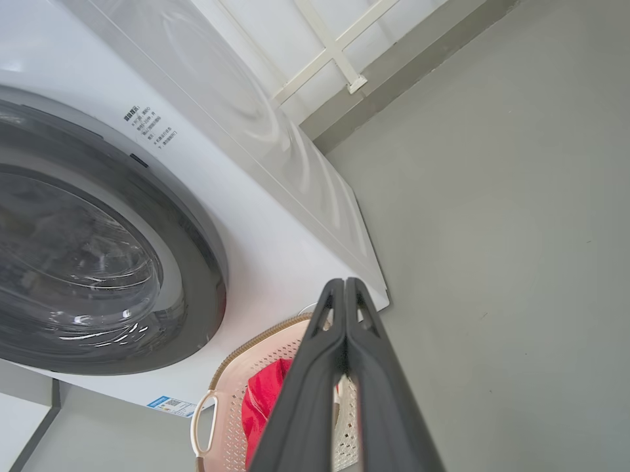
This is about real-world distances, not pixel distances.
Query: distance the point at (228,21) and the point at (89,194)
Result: 95.6 centimetres
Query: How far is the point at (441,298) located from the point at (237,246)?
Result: 34.6 centimetres
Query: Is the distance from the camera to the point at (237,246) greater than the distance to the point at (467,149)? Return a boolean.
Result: false
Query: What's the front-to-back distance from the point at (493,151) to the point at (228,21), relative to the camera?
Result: 40.7 centimetres
